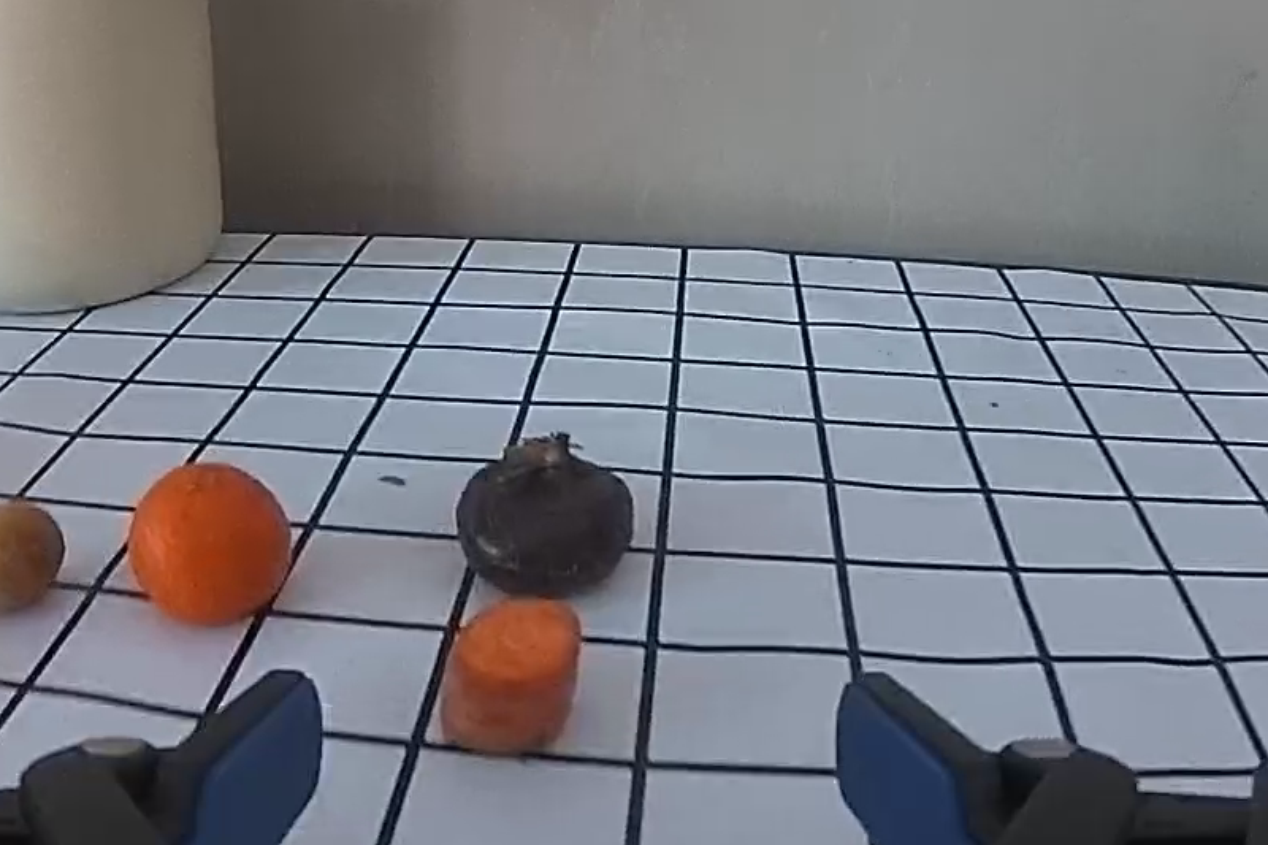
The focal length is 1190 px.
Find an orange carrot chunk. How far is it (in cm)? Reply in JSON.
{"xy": [511, 679], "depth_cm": 23.3}
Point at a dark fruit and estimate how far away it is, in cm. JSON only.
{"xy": [546, 522], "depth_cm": 28.7}
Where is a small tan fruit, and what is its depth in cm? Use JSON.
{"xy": [8, 550], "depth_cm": 27.1}
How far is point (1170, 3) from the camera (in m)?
0.487
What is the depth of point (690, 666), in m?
0.270
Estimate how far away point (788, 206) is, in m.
0.551
